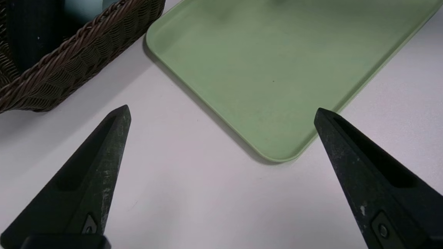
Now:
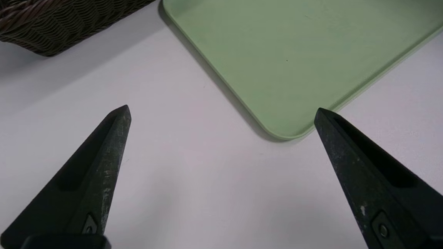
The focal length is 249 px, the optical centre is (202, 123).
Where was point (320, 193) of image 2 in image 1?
[318, 208]
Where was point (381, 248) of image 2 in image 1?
on the gripper
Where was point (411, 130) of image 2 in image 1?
[396, 135]
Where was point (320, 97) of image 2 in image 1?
[307, 115]
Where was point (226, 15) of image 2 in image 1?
[209, 45]
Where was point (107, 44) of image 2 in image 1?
[100, 90]
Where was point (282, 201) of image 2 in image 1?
[283, 221]
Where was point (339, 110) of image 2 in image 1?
hidden
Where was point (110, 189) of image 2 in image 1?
on the gripper
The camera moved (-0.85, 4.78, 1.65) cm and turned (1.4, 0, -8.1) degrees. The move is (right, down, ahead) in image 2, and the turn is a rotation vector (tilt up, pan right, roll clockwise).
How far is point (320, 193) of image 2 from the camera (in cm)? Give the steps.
In image 1: (318, 208)
Lens distortion: small
Corrected for the turn = (318, 208) rotated by (-1.4, 0, 8.1) degrees = (305, 231)
Disparity in y = 231 - 193 = 38 px
Pixels from centre = 231 - 123 = 108 px
Depth = (focal length * move down - pixels from centre * move ahead) / disparity = (249 * 4.78 - 108 * 1.65) / 38 = (1190.22 - 178.2) / 38 = 1012.02 / 38 = 26.6 cm
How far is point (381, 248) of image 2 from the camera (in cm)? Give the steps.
In image 1: it moves with the camera, so can't triangulate
Estimated depth ≈ 7.9 cm
